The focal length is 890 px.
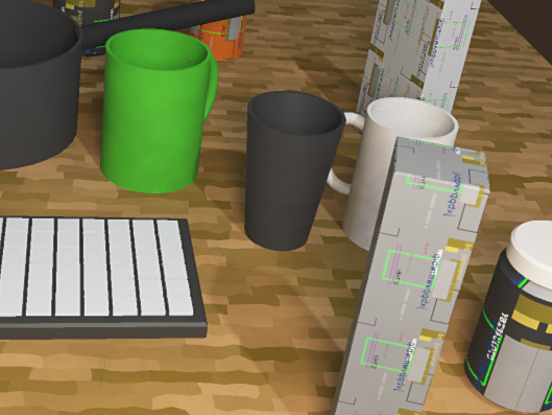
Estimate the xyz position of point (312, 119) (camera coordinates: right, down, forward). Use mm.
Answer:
(29, -70, 713)

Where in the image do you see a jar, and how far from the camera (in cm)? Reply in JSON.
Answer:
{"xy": [536, 316], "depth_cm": 55.2}

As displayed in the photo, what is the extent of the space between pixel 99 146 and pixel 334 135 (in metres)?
0.255

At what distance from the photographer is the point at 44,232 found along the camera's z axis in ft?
2.175

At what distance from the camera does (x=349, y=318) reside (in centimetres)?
65.5

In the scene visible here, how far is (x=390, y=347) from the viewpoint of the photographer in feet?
1.595

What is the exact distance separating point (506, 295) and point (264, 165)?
20.4 centimetres

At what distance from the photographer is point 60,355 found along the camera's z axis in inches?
22.73

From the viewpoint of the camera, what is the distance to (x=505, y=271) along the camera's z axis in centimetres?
56.4

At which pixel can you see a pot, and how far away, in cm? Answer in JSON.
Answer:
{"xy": [3, 99], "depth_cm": 71.9}

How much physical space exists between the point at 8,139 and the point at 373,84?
352 mm

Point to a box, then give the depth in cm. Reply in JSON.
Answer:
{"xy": [418, 36], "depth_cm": 80.2}

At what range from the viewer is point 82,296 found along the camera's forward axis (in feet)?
1.999

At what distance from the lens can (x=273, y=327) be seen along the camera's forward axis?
634 mm

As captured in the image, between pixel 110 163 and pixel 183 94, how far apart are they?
9.4cm

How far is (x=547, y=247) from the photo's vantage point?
55.8 cm

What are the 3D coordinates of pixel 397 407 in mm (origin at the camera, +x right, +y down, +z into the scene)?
(67, 111, 507)
